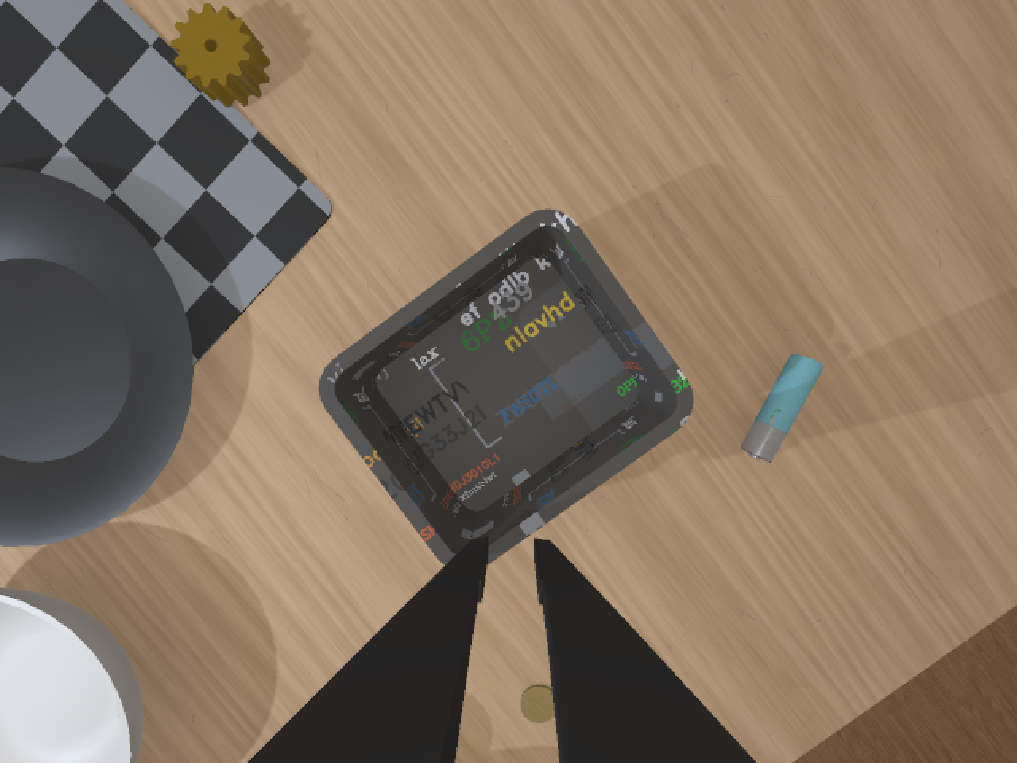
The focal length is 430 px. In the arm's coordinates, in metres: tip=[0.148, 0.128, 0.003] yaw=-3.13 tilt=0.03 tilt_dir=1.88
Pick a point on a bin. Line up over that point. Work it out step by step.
Bin: pixel (507, 390)
Going straight down, the gripper lands at: (511, 545)
Error right in the image ≈ -0.002 m
Error up in the image ≈ 0.055 m
Image right, in the arm's axes = (cos(yaw), sin(yaw)) = (cos(-3.13), sin(-3.13)) = (-1.000, -0.012)
Image up, in the arm's axes = (-sin(yaw), cos(yaw)) = (0.012, -1.000)
Move = error right × image right + error up × image up = -0.002 × (-1.000, -0.012) + 0.055 × (0.012, -1.000) = (0.003, -0.055) m
Target = tip + move = (0.148, 0.128) + (0.003, -0.055) = (0.151, 0.073) m
Distance to move = √(0.003² + (-0.055)²) = 0.055 m
Lined up before moving (within 0.02 m)? 0.055 ≥ 0.02, so no
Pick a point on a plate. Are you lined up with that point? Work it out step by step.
Plate: pixel (81, 361)
Going straight down, the gripper lands at: (511, 545)
Error right in the image ≈ -0.205 m
Error up in the image ≈ 0.065 m
Image right, in the arm's axes = (cos(yaw), sin(yaw)) = (cos(-3.13), sin(-3.13)) = (-1.000, -0.012)
Image up, in the arm's axes = (-sin(yaw), cos(yaw)) = (0.012, -1.000)
Move = error right × image right + error up × image up = -0.205 × (-1.000, -0.012) + 0.065 × (0.012, -1.000) = (0.206, -0.063) m
Target = tip + move = (0.148, 0.128) + (0.206, -0.063) = (0.354, 0.065) m
Distance to move = √(0.206² + (-0.063)²) = 0.215 m
Lined up (within 0.02 m)? 0.215 ≥ 0.02, so no
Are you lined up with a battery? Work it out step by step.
Battery: pixel (782, 407)
Going straight down, the gripper lands at: (511, 545)
Error right in the image ≈ 0.123 m
Error up in the image ≈ 0.049 m
Image right, in the arm's axes = (cos(yaw), sin(yaw)) = (cos(-3.13), sin(-3.13)) = (-1.000, -0.012)
Image up, in the arm's axes = (-sin(yaw), cos(yaw)) = (0.012, -1.000)
Move = error right × image right + error up × image up = 0.123 × (-1.000, -0.012) + 0.049 × (0.012, -1.000) = (-0.122, -0.050) m
Target = tip + move = (0.148, 0.128) + (-0.122, -0.050) = (0.026, 0.078) m
Distance to move = √((-0.122)² + (-0.050)²) = 0.132 m
Lined up (within 0.02 m)? 0.132 ≥ 0.02, so no
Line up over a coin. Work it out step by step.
Coin: pixel (537, 703)
Going straight down, the gripper lands at: (511, 545)
Error right in the image ≈ 0.015 m
Error up in the image ≈ -0.102 m
Image right, in the arm's axes = (cos(yaw), sin(yaw)) = (cos(-3.13), sin(-3.13)) = (-1.000, -0.012)
Image up, in the arm's axes = (-sin(yaw), cos(yaw)) = (0.012, -1.000)
Move = error right × image right + error up × image up = 0.015 × (-1.000, -0.012) + (-0.102) × (0.012, -1.000) = (-0.016, 0.102) m
Target = tip + move = (0.148, 0.128) + (-0.016, 0.102) = (0.132, 0.230) m
Distance to move = √((-0.016)² + 0.102²) = 0.103 m
Lined up before moving (within 0.02 m)? 0.103 ≥ 0.02, so no
